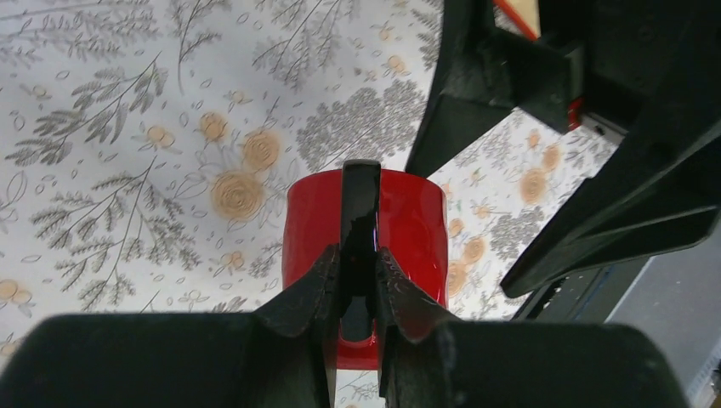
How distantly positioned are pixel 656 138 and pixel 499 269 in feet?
1.101

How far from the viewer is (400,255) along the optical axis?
155 mm

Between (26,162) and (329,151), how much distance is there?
204 mm

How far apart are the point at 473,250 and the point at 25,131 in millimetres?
387

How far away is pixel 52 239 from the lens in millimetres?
243

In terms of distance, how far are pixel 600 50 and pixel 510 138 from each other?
259mm

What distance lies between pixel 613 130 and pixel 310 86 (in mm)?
214

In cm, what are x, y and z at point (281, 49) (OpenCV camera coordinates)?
(-6.3, -12.3, 28.3)

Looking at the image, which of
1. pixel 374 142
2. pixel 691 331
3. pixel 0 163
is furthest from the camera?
pixel 691 331

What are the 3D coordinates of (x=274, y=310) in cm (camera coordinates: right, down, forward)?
(-2.0, 2.3, 8.2)

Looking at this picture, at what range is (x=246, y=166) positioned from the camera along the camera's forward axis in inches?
11.29

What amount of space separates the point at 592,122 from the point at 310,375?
181 millimetres

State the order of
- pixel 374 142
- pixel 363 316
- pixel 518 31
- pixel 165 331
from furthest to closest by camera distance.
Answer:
1. pixel 518 31
2. pixel 374 142
3. pixel 363 316
4. pixel 165 331

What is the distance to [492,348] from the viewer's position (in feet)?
0.107

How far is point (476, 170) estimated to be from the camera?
1.257 feet

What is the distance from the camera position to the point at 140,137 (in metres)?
0.254

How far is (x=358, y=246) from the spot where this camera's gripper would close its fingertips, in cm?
2.2

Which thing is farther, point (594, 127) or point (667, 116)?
point (594, 127)

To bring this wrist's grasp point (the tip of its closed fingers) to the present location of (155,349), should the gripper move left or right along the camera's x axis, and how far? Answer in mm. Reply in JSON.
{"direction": "left", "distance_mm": 16}

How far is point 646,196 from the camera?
0.132 metres

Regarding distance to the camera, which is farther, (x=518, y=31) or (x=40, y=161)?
(x=518, y=31)

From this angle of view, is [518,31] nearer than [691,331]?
Yes

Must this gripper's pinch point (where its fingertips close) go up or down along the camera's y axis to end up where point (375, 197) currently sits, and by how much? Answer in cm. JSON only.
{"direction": "up", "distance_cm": 2.2}

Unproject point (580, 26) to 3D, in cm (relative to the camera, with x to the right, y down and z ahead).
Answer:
(9.2, -7.7, 15.3)

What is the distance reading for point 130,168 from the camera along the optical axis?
10.02 inches

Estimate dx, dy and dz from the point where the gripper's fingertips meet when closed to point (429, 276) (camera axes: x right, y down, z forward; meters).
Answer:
(0.032, 0.012, 0.012)

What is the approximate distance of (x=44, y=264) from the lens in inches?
9.58
